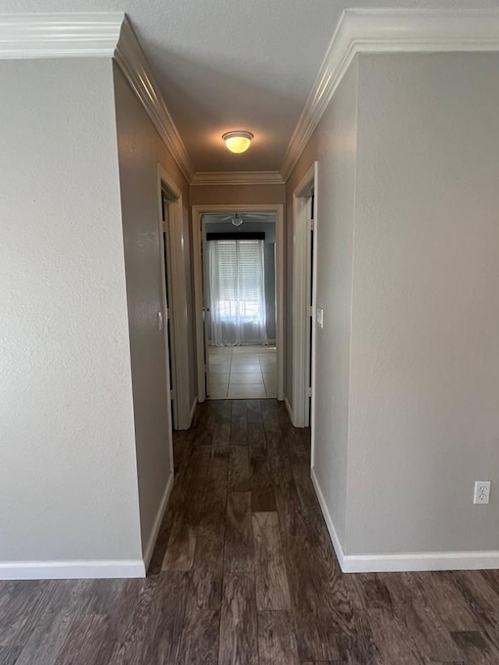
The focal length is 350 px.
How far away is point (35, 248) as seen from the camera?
1.43 m

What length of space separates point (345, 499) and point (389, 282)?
1.03m

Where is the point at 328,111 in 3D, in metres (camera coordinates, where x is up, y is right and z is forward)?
(1.18, 0.42, 1.78)

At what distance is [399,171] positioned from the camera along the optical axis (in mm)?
1417

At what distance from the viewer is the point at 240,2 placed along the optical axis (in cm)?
118

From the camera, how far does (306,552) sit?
1859 mm

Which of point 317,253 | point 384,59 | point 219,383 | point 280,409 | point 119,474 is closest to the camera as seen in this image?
point 384,59

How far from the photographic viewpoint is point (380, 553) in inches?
68.1

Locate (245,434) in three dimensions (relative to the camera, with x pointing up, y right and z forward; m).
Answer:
(-0.90, -0.04, 3.14)

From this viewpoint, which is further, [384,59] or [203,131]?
[203,131]

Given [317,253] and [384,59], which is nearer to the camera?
[384,59]

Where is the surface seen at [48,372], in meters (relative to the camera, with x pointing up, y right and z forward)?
(-0.17, -0.89, 1.53)

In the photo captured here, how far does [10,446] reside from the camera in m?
1.58

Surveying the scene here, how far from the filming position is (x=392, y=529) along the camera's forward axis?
67.3 inches

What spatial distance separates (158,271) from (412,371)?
4.86 ft

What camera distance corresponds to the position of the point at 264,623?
149 cm

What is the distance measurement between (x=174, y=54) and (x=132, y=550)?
2.30m

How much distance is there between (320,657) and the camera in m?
1.37

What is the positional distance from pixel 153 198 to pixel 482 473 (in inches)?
86.5

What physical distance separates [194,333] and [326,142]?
7.61 feet

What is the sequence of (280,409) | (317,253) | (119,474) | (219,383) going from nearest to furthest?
(119,474), (317,253), (280,409), (219,383)

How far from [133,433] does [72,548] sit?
0.64 m

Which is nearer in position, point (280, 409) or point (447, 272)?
point (447, 272)
